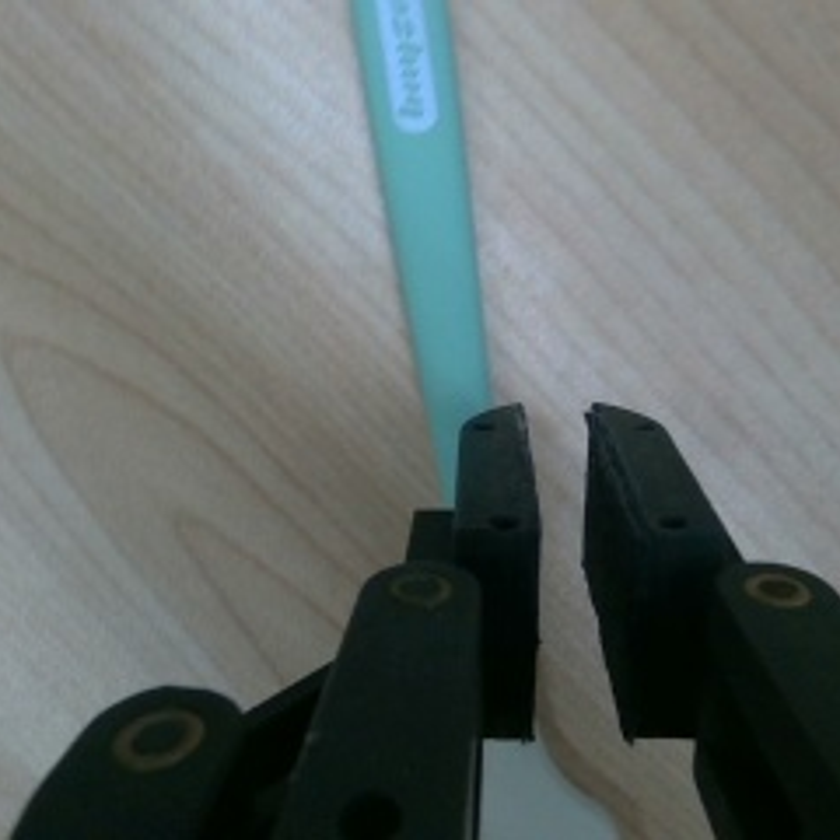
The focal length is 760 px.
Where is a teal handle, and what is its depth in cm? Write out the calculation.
Pixel: (428, 239)
Opposite edges: (392, 251), (475, 238)
Size in the image = sqrt((475 - 392)^2 + (251 - 238)^2) = 84 px
Real size ≈ 1.4 cm
Depth = focal length * real size / size in the image = 760 * 1.4 / 84 = 12.7 cm
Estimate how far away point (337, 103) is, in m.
0.125
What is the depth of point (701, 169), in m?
0.130
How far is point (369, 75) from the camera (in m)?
0.120
